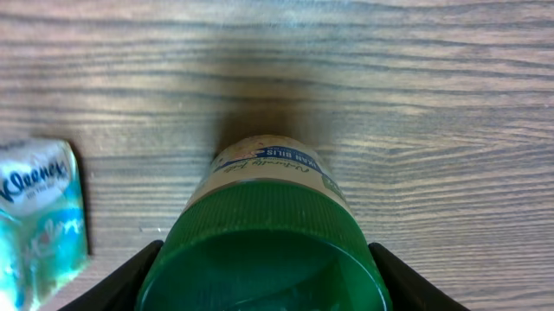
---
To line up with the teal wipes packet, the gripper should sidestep left.
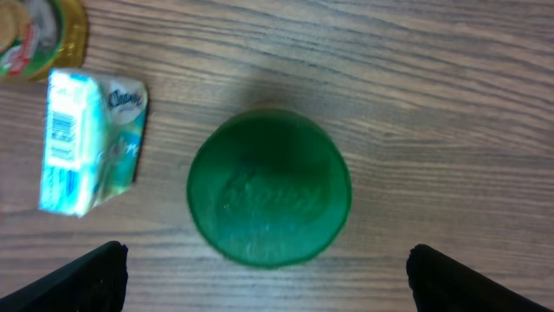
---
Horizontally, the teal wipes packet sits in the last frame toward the left.
